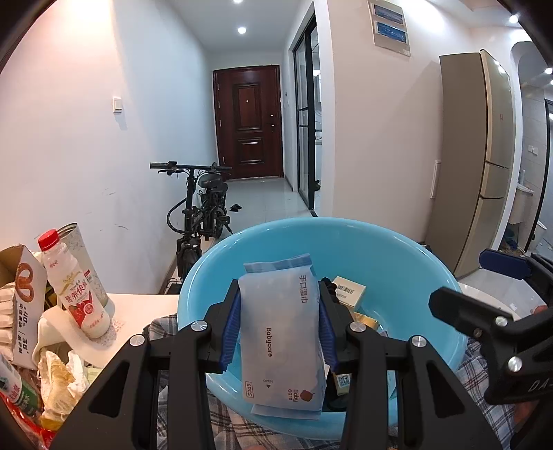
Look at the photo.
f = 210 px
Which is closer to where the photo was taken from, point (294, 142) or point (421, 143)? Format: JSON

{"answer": "point (421, 143)"}

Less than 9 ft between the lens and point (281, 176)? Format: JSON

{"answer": false}

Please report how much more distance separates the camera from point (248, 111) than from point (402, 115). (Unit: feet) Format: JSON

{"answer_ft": 7.1}

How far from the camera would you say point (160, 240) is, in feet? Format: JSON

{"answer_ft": 4.5}

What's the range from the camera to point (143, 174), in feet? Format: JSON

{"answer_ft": 3.8}

